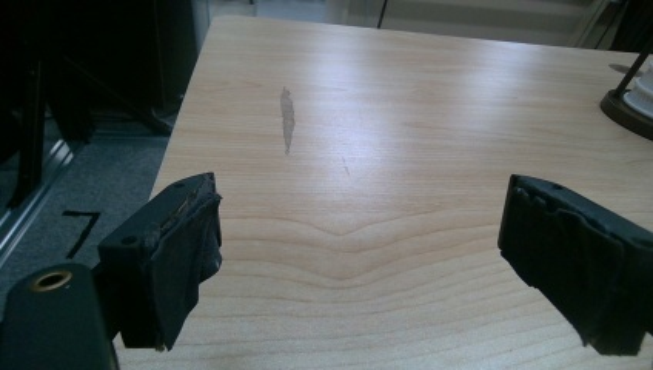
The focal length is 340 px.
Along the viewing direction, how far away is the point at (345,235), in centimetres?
Looks like 16.5 cm.
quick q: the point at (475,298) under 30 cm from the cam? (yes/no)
yes
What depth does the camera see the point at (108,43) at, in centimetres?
109.5 cm, roughly.
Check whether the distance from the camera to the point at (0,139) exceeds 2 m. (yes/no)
no
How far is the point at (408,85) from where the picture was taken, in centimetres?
The point at (408,85) sits about 31.6 cm away.
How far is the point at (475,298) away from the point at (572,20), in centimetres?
Roughly 201.4 cm.
